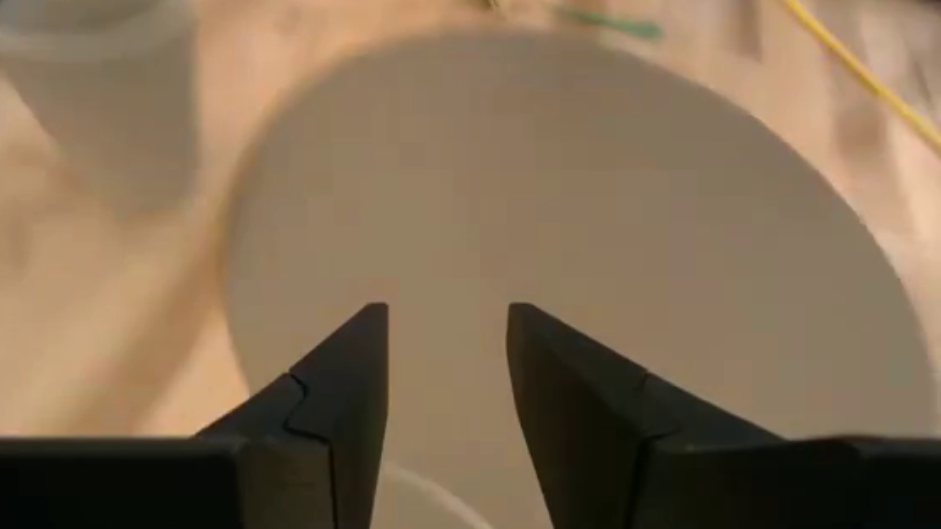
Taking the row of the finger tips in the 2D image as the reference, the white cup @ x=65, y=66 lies above it.
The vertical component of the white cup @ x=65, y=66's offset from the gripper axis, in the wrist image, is 4.6 cm up.
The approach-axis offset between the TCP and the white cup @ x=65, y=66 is 10.8 cm.
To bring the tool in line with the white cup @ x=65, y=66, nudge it left.
